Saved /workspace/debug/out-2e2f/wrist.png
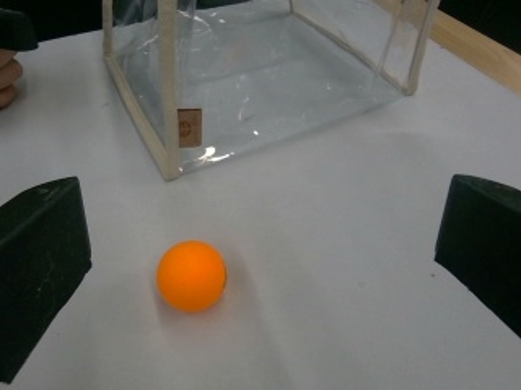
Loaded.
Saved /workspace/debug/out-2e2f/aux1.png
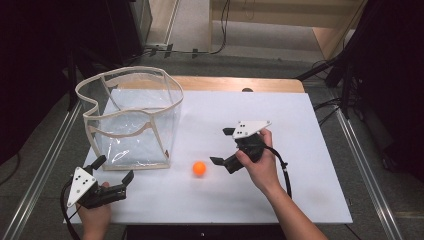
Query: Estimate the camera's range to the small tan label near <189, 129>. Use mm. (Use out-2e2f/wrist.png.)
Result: 252
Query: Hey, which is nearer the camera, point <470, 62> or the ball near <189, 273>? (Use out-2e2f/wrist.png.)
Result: ball near <189, 273>
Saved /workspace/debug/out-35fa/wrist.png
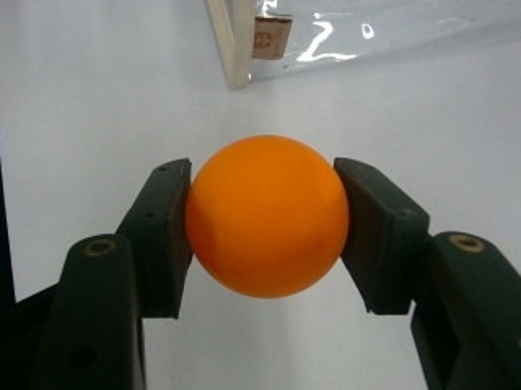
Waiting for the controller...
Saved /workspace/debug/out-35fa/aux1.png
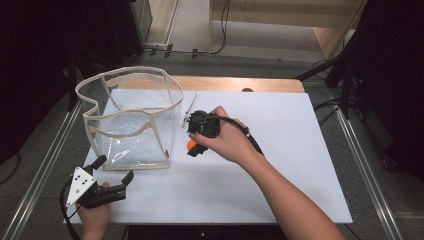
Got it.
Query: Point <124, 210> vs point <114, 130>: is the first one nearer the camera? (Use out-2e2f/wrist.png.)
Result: Yes
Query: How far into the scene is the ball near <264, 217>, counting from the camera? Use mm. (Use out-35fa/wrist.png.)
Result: 84
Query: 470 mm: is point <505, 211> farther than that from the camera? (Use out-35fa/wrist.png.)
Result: No
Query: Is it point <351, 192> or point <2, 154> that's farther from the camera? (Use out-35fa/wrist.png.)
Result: point <2, 154>
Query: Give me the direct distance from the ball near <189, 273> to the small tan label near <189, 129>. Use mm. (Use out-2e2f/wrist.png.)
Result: 112
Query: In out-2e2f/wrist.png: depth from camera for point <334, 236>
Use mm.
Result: 245
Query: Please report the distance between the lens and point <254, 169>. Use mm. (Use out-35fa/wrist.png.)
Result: 87
